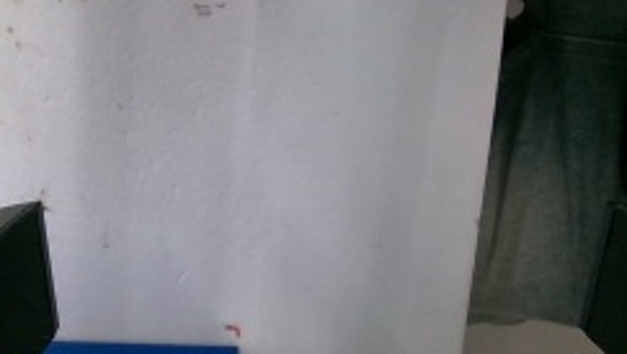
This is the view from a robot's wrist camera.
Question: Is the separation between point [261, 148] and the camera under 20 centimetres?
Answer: No.

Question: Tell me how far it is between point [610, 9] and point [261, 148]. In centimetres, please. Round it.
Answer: 25 centimetres.

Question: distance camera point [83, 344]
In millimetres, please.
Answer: 328 millimetres.

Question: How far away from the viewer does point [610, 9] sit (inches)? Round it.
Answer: 15 inches.

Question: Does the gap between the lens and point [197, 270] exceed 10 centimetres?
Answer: Yes.

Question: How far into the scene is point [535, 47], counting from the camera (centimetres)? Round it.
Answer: 44 centimetres.

